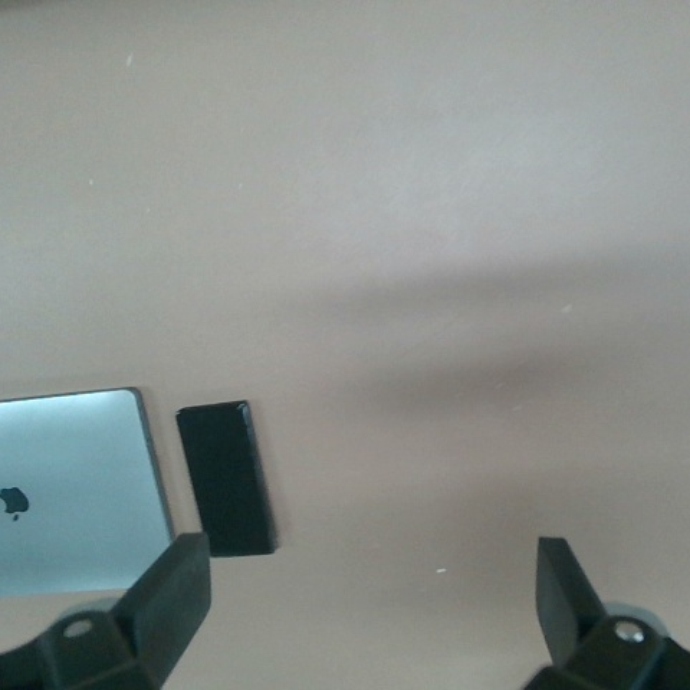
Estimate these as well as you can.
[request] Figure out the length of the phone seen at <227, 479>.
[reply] About 15.9 centimetres.
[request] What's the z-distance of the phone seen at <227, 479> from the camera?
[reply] About 54.3 centimetres.
